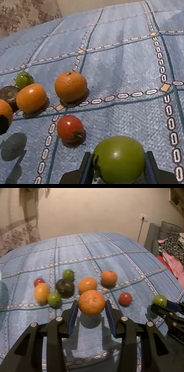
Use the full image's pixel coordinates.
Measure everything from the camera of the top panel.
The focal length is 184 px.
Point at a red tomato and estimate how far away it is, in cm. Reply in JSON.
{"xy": [70, 128], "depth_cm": 16.5}
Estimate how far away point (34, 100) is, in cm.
20.7
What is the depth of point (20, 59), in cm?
34.3
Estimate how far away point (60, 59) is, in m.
0.30
